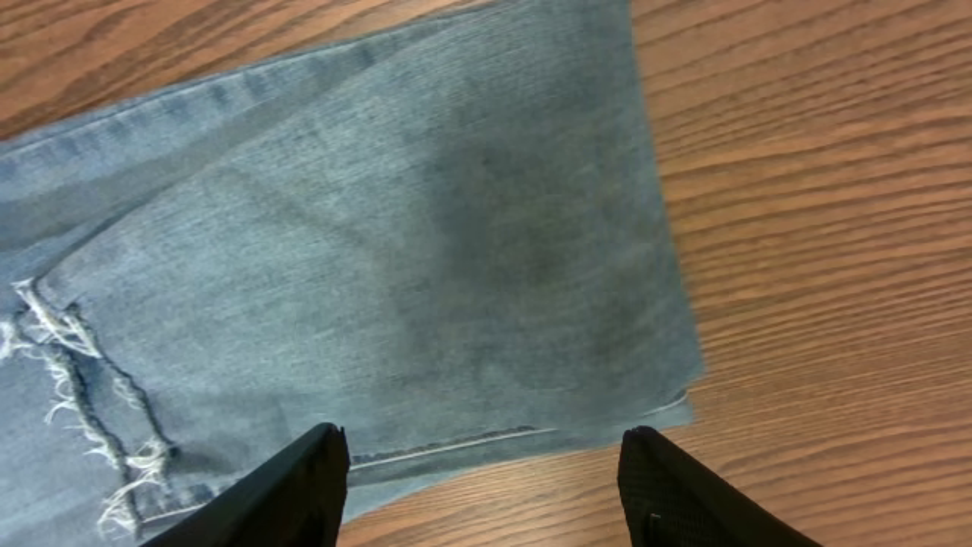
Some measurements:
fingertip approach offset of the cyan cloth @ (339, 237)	0.141 m
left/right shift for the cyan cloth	left by 0.066 m
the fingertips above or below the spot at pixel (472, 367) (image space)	below
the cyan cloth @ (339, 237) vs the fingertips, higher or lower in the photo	higher
